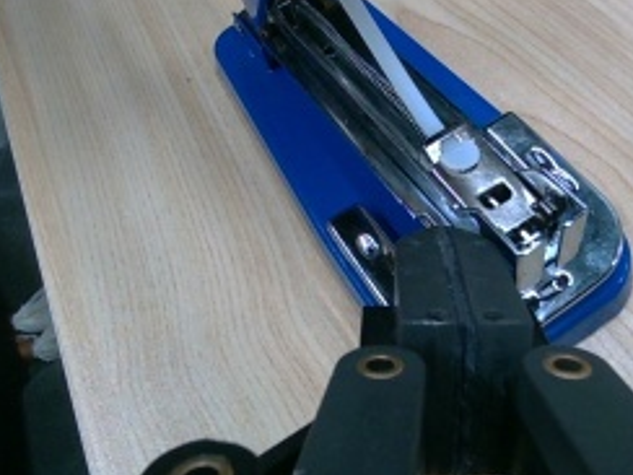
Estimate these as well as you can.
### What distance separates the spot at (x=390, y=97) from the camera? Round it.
0.12 m.

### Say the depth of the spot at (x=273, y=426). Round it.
0.12 m.

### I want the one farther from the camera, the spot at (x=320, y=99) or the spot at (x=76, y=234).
The spot at (x=76, y=234).

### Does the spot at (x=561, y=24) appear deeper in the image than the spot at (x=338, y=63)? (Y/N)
Y.

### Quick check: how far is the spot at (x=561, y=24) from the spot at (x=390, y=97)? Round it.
0.08 m.

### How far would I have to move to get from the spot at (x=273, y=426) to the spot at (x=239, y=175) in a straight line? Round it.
0.07 m.

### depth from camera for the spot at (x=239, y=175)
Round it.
0.16 m.

